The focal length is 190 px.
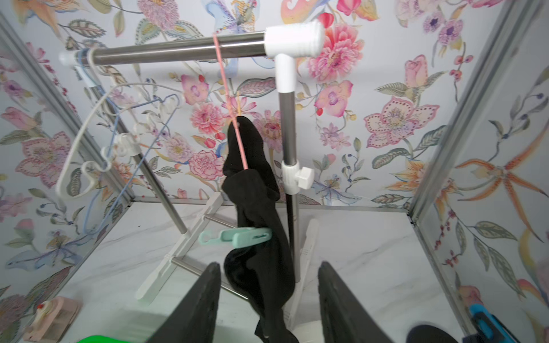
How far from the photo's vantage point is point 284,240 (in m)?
0.21

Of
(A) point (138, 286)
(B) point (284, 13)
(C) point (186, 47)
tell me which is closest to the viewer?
(C) point (186, 47)

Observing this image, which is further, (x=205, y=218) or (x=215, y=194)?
(x=215, y=194)

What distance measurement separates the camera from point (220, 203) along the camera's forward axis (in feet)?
2.54

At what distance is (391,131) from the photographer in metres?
0.55

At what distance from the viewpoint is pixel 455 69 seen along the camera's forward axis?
17.23 inches

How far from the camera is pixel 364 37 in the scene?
0.43 metres

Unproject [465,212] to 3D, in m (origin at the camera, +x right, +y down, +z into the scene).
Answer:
(0.507, 0.115, 0.491)

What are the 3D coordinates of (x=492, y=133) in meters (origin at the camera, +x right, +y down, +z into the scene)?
(0.497, -0.064, 0.424)

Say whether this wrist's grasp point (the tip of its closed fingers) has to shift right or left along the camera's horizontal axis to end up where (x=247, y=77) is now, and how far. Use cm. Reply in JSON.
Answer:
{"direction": "left", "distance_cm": 5.7}

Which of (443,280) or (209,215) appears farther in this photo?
(209,215)

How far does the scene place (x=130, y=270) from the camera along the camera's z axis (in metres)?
0.62

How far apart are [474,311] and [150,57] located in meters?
0.61

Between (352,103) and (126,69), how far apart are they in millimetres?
660

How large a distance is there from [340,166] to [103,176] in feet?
3.12

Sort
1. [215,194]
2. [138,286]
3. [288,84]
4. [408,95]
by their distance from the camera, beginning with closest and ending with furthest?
[288,84] < [408,95] < [138,286] < [215,194]

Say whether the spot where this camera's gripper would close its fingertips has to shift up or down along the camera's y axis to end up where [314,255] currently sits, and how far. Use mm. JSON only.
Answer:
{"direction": "down", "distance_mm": 211}

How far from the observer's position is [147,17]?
1.564ft

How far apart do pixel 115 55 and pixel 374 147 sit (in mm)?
641

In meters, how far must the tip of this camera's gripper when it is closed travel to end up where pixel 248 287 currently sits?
0.14

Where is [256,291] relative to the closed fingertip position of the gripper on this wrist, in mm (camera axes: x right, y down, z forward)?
(-14, 75, 108)

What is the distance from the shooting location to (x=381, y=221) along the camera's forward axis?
2.122 ft

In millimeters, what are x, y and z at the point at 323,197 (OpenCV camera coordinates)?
(214, 118, 744)

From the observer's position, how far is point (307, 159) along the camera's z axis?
65.7cm

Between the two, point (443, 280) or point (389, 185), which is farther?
point (389, 185)

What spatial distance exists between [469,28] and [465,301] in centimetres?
60.1

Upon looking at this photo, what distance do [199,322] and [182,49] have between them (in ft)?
0.90
